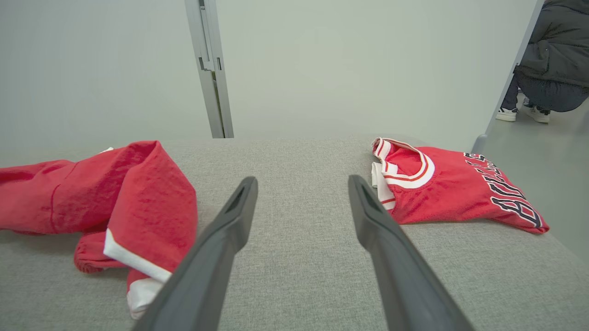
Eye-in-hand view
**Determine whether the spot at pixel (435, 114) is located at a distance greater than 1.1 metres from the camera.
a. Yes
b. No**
b

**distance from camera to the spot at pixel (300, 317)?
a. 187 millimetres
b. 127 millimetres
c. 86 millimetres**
a

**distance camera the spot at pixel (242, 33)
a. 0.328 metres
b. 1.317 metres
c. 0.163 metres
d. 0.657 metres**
d

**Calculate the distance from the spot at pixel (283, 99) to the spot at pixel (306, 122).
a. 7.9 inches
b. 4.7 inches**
b

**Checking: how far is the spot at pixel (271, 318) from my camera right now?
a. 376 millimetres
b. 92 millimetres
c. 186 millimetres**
c

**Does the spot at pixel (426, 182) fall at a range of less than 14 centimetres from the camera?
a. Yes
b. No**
b

